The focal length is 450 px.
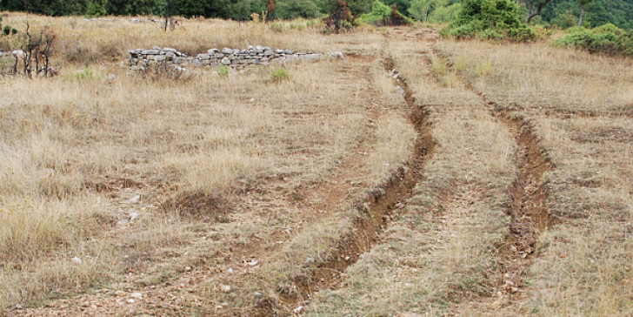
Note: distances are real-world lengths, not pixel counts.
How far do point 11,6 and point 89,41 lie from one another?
26.7m

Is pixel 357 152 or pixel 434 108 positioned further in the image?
pixel 434 108

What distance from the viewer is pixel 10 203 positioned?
477 centimetres

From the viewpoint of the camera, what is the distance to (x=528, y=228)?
475cm

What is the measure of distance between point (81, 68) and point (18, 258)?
10.9 meters

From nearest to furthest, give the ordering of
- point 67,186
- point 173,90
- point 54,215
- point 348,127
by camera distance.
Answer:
point 54,215
point 67,186
point 348,127
point 173,90

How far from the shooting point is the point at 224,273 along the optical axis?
4.07 m

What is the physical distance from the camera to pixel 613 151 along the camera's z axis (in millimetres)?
6559

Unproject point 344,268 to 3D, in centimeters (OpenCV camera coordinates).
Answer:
(26, 102, 420)

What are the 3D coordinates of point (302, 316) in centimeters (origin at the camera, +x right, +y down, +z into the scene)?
(-11, 121, 349)

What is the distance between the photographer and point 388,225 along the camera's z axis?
16.1 ft

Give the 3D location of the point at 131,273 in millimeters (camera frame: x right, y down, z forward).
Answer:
(-1615, 999, 3975)

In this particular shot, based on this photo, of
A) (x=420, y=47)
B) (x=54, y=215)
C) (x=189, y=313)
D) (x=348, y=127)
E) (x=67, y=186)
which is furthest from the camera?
(x=420, y=47)

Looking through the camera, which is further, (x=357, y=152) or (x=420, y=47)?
(x=420, y=47)

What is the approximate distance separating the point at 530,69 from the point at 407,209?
30.0 feet

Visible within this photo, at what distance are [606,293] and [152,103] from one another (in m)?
8.70

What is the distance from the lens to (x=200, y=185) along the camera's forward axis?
5531 millimetres

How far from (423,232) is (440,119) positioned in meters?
4.14

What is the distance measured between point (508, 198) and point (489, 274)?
1.66 m

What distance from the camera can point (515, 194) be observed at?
218 inches

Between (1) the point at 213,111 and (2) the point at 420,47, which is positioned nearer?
(1) the point at 213,111

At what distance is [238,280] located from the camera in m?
3.91

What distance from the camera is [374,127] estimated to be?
325 inches
